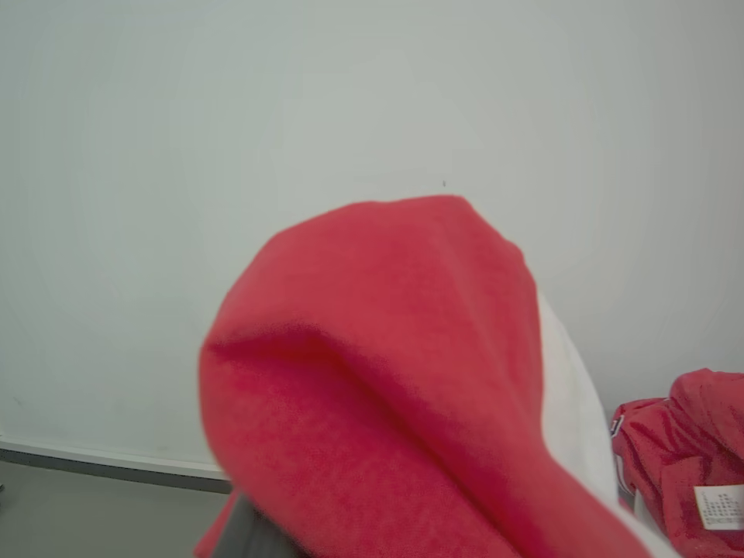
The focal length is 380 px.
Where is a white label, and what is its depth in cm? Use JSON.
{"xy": [725, 508], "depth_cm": 22.7}
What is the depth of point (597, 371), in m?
0.56
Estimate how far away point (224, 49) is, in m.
0.49
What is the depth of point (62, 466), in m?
0.85
